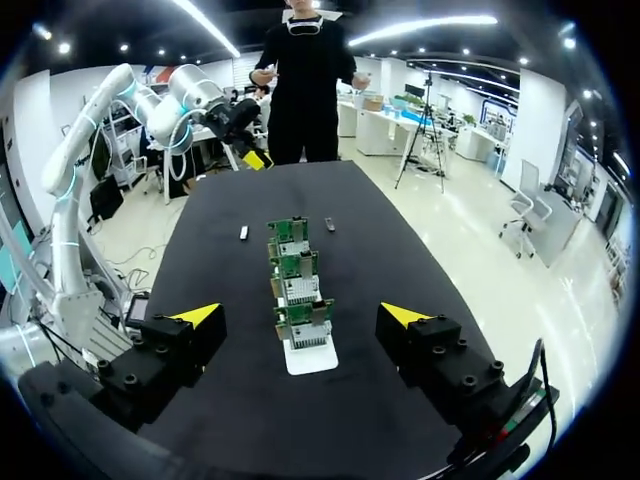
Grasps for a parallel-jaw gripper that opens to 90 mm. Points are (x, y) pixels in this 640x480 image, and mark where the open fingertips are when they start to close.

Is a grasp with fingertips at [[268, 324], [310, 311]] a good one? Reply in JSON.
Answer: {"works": false, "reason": "finger_hits_object"}

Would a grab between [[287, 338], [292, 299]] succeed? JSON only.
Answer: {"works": true}

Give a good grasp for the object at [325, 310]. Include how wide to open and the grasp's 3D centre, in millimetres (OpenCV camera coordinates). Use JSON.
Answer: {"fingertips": [[268, 317], [340, 314]], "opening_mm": 83, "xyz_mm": [-5, 95, 230]}

